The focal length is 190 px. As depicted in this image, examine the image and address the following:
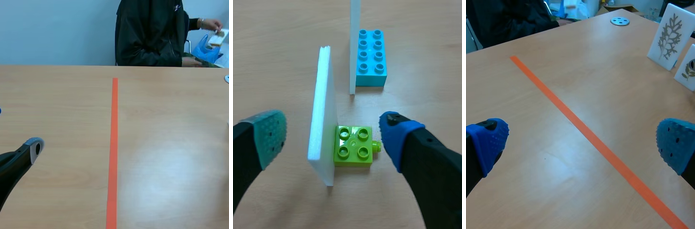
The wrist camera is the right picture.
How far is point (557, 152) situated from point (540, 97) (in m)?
0.150

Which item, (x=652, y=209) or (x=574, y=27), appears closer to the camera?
(x=652, y=209)

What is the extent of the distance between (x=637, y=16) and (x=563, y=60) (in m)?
0.398

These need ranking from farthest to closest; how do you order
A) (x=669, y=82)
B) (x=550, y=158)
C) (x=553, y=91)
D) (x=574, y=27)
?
(x=574, y=27), (x=669, y=82), (x=553, y=91), (x=550, y=158)

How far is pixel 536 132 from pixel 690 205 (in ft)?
0.936

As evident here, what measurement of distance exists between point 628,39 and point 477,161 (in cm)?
62.2

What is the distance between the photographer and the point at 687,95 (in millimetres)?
459

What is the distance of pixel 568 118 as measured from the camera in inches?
15.50

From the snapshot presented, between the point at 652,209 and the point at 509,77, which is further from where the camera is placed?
the point at 509,77

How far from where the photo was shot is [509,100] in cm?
41.6

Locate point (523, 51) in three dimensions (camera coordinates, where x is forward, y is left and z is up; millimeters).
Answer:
(546, 169, 187)

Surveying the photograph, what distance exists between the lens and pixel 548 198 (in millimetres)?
286

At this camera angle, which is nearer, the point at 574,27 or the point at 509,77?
the point at 509,77

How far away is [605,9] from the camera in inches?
61.62

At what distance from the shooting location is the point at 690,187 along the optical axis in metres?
0.314

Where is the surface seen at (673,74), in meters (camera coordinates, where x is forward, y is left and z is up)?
(0.511, -0.243, 0.105)

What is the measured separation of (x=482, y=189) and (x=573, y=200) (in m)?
0.147

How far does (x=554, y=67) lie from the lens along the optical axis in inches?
19.77

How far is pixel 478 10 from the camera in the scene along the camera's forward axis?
71.0 cm

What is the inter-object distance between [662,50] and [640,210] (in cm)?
41.8

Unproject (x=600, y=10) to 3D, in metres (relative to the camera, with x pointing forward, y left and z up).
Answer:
(1.554, -0.160, 0.852)

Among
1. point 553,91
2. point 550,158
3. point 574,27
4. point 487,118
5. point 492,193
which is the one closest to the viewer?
point 492,193

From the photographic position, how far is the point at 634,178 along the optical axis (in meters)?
0.317
